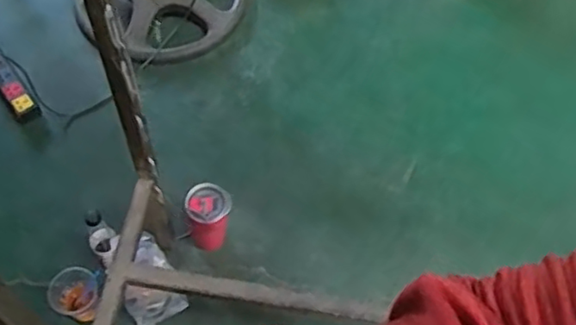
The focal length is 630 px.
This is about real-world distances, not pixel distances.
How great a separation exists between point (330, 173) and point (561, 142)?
594 millimetres

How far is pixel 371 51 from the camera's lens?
1749mm

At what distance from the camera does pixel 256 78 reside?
5.483 feet

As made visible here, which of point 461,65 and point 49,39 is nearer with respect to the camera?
point 49,39

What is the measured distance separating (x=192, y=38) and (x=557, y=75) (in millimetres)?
1008

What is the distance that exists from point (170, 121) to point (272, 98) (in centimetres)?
27.3

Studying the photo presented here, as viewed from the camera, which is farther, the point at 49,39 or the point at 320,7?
the point at 320,7

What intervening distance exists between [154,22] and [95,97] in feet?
0.958

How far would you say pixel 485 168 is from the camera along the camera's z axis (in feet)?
5.033

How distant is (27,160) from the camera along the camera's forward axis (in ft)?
4.890

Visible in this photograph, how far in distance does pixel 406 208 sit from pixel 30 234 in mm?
899

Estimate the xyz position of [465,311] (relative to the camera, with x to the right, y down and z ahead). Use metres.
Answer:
(0.075, 0.063, 0.267)

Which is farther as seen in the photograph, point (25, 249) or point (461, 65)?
point (461, 65)

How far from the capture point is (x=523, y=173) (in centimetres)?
150.6

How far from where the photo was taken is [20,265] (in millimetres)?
1455

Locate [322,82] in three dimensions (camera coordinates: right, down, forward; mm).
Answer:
(92, -215, 1682)

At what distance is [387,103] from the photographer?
5.394ft

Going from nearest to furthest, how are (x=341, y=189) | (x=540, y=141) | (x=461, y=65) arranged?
(x=341, y=189), (x=540, y=141), (x=461, y=65)

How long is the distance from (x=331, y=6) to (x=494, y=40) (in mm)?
480

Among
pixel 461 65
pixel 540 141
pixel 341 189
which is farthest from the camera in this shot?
pixel 461 65

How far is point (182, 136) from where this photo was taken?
152.4 cm

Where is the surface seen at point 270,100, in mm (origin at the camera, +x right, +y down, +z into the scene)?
(-46, -162, 1632)

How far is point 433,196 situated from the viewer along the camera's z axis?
1532mm
